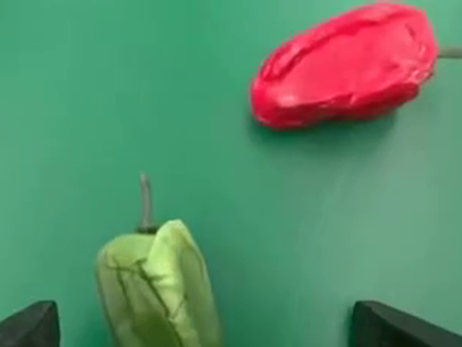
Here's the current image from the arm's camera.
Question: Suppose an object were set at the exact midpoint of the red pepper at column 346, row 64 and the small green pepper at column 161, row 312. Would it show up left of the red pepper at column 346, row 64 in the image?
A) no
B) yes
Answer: B)

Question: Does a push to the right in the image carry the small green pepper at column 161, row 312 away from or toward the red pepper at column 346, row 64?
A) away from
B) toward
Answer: B)

